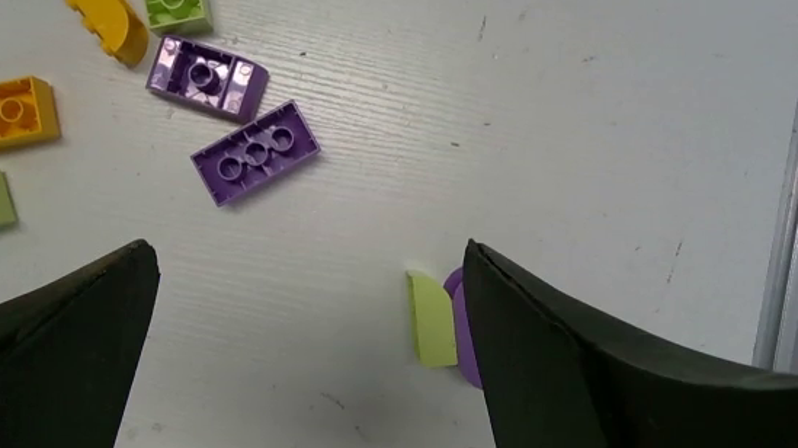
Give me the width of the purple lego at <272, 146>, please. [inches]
Looks like 1.3 in.
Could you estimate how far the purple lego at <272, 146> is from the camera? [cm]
It's roughly 30.7 cm from the lens.
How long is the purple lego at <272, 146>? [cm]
I'd guess 6.4 cm.
